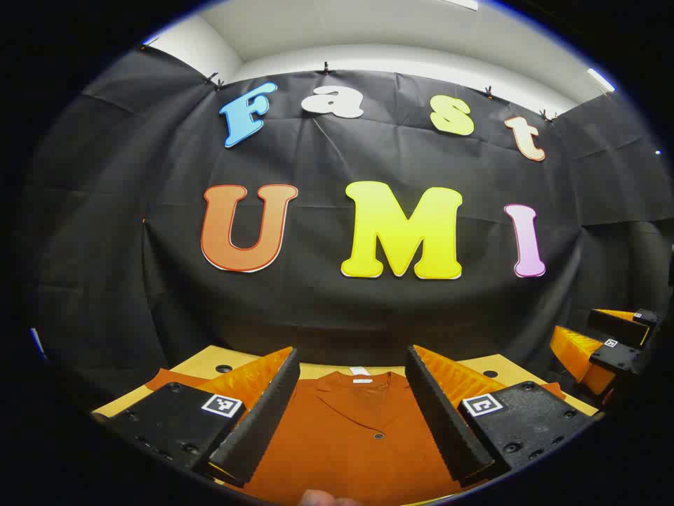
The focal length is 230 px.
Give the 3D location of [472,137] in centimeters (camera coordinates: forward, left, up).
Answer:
(60.1, -47.4, 48.2)

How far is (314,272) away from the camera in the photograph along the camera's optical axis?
1.955ft

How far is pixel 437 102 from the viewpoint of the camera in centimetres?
61.3

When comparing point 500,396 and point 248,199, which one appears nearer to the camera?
point 500,396

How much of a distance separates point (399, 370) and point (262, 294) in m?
0.485

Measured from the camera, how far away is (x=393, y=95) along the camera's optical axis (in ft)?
2.048

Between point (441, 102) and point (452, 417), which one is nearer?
point (452, 417)

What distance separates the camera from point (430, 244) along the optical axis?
0.578 meters

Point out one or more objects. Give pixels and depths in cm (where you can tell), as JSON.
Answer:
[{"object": "rust-orange garment", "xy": [359, 436]}, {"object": "wooden table", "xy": [204, 360], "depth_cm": 56.6}]

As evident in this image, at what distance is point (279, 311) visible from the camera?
1.977ft

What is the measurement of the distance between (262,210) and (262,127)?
35.8 cm

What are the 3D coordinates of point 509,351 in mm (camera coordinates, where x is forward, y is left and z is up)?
(557, -612, -402)

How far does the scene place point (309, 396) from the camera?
1.502 ft

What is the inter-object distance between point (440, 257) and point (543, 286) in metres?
0.459

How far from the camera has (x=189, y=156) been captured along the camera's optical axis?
64.8 cm

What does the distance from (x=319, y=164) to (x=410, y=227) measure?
1.107 feet

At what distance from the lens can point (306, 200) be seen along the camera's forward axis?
24.19 inches
